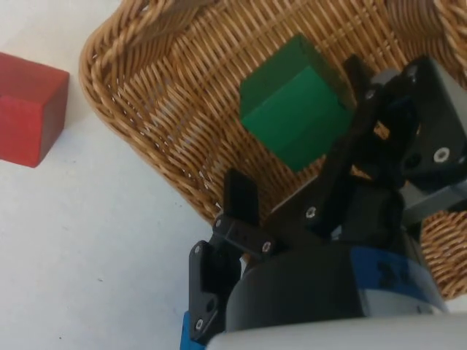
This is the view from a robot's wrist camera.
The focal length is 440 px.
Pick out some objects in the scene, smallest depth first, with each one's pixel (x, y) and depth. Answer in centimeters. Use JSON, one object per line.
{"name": "red cube", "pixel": [33, 95], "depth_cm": 27.2}
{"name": "wicker basket", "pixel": [166, 76], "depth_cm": 28.2}

